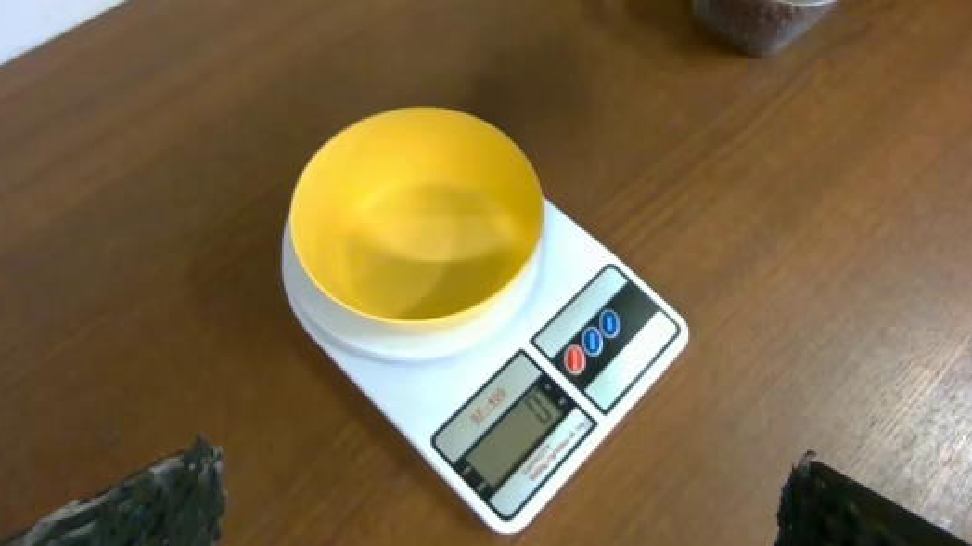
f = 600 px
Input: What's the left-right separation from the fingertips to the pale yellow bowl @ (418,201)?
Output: 5.2 cm to the left
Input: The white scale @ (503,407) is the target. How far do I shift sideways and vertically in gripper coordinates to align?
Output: 0.3 cm to the left and 12.4 cm down
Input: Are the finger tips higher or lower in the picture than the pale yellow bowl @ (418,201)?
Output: Lower
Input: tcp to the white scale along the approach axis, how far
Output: Approximately 17.7 cm
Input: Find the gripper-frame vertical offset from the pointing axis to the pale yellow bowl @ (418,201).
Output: 3.9 cm down
